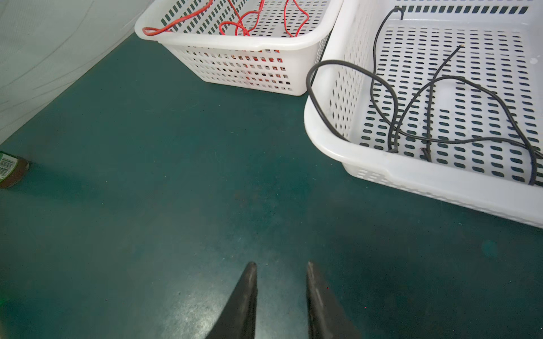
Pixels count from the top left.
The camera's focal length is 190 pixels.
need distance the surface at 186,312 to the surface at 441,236 Roughly 10.1in.
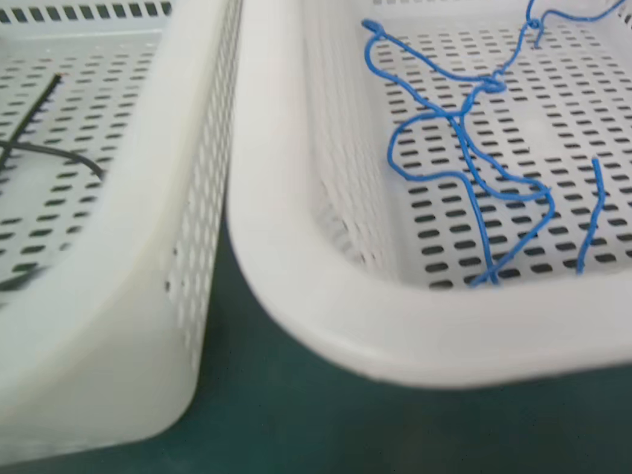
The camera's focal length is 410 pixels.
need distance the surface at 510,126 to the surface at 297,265 Roughly 8.4in.
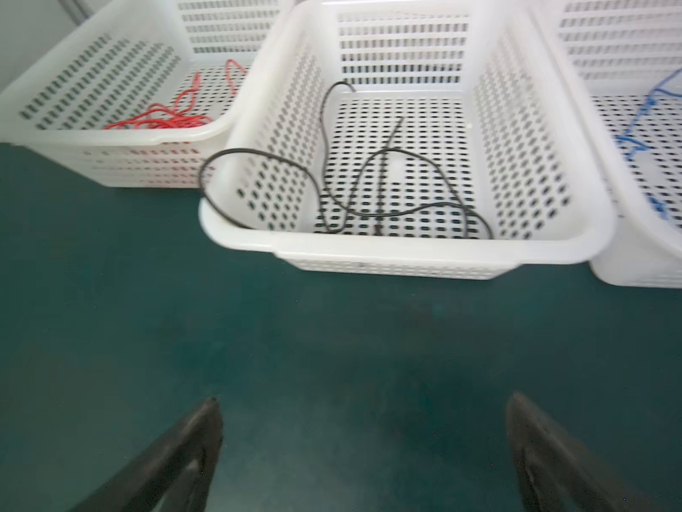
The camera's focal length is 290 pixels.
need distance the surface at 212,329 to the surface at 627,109 Roughly 21.1in.
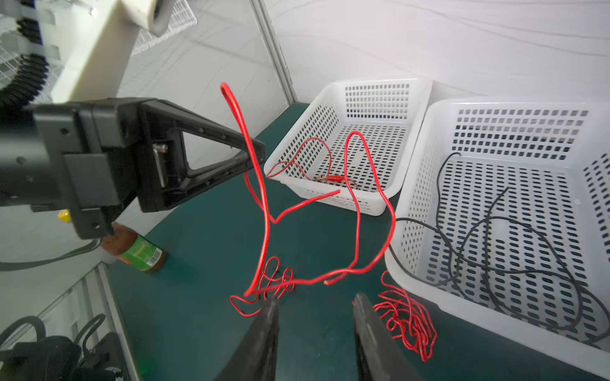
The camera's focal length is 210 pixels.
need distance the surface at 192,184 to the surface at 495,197 Roughly 17.3in.
